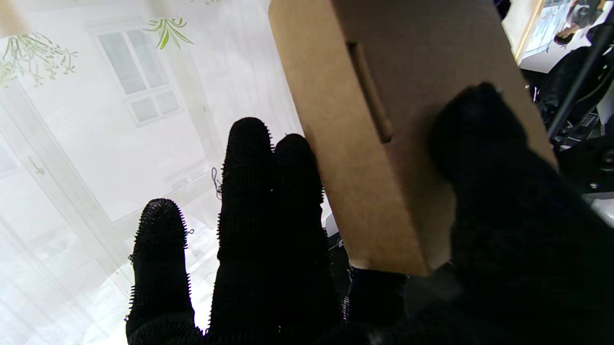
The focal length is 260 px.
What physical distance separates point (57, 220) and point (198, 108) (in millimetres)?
310

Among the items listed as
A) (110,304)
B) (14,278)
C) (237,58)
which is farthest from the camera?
(237,58)

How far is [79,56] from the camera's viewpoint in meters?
0.401

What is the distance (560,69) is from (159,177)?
1164mm

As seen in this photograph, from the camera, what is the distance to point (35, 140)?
384 millimetres

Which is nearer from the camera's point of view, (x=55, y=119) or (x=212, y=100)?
(x=55, y=119)

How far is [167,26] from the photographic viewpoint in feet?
1.573

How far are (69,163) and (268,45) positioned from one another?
0.497 metres

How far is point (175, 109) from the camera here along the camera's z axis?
518 mm

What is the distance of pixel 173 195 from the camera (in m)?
0.549

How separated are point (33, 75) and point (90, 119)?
0.283 ft

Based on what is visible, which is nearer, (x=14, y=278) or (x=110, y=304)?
(x=14, y=278)

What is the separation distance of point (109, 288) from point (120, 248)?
81mm

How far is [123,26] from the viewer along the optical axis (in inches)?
17.06

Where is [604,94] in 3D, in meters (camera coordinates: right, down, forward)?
(0.945, -0.253, 0.794)

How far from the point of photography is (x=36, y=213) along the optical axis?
40.0 cm

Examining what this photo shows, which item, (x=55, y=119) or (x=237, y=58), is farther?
(x=237, y=58)

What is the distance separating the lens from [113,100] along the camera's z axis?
44.2 cm

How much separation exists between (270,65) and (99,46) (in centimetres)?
37.7

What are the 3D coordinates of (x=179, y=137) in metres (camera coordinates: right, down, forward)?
(-0.248, -0.078, 0.534)

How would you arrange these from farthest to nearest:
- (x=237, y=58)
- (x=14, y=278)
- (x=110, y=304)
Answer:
(x=237, y=58) > (x=110, y=304) > (x=14, y=278)

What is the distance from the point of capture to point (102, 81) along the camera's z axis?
1.400 feet

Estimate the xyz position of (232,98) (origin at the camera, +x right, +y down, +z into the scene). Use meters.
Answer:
(-0.160, -0.182, 0.617)
